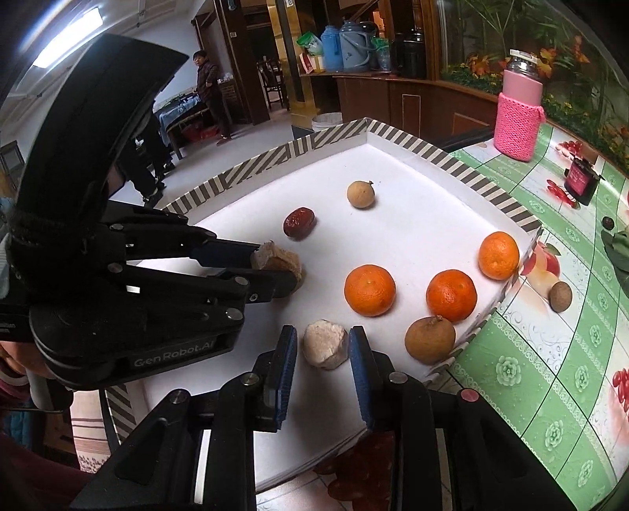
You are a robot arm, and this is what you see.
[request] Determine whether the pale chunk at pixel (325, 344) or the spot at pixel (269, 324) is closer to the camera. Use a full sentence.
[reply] In this photo, of the pale chunk at pixel (325, 344) and the spot at pixel (269, 324), the one closer to the camera is the pale chunk at pixel (325, 344).
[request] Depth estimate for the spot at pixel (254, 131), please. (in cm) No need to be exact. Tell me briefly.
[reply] The spot at pixel (254, 131) sits 276 centimeters from the camera.
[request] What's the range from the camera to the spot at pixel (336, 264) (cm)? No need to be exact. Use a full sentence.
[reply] The distance between the lens and the spot at pixel (336, 264) is 17 centimeters.
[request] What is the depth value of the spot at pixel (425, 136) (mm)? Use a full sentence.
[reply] The spot at pixel (425, 136) is at a depth of 1151 millimeters.
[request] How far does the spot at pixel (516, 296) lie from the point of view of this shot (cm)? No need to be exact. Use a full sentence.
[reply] The estimated depth of the spot at pixel (516, 296) from the camera is 14 centimeters.
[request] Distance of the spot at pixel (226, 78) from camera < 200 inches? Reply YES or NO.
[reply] YES
